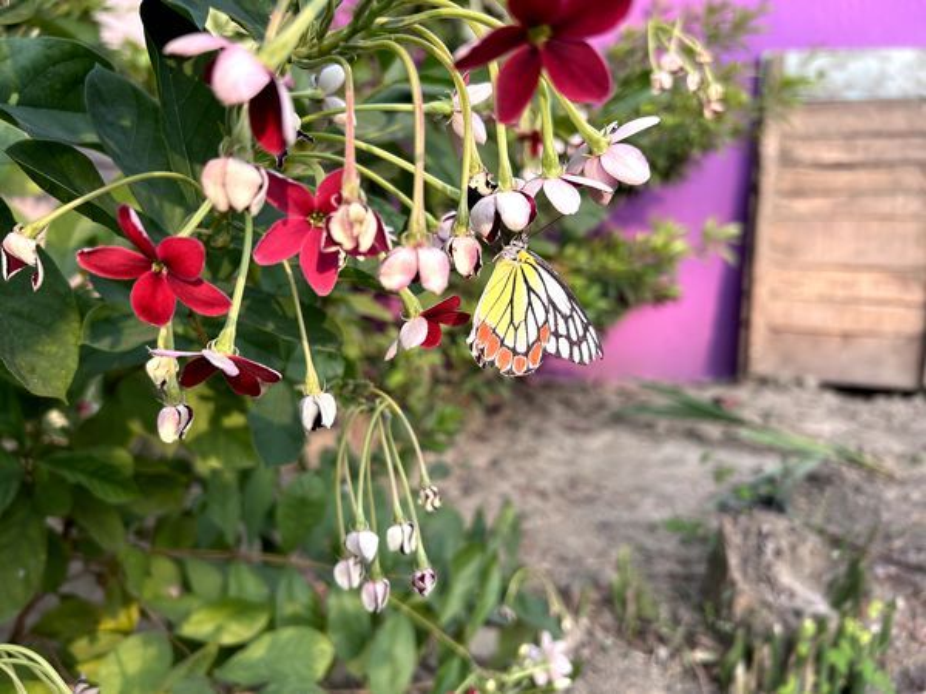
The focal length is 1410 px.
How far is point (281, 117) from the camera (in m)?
0.30
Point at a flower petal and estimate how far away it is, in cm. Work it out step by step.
Pixel: (517, 84)
Opposite edges: (502, 121), (533, 47)
Apparent size = √((533 − 502)² + (121 − 47)²) = 80 px
True size ≈ 1.7 cm
Depth = focal length × true size / apparent size = 1410 × 1.7 / 80 = 30.0 cm
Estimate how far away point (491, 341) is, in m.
0.39
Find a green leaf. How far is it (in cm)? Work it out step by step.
Pixel: (136, 144)
Opposite edges: (98, 67), (178, 227)
Apparent size = √((178 − 98)² + (227 − 67)²) = 179 px
True size ≈ 5.0 cm
Depth = focal length × true size / apparent size = 1410 × 5.0 / 179 = 39.4 cm
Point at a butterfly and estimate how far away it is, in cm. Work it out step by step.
Pixel: (528, 316)
Opposite edges: (496, 258), (576, 363)
Apparent size = √((576 − 496)² + (363 − 258)²) = 132 px
True size ≈ 3.8 cm
Depth = focal length × true size / apparent size = 1410 × 3.8 / 132 = 40.6 cm
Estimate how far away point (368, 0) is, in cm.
34.1
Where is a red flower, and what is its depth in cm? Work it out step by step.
Pixel: (156, 272)
Opposite edges: (84, 249), (229, 307)
Apparent size = √((229 − 84)² + (307 − 249)²) = 156 px
True size ≈ 3.7 cm
Depth = focal length × true size / apparent size = 1410 × 3.7 / 156 = 33.4 cm
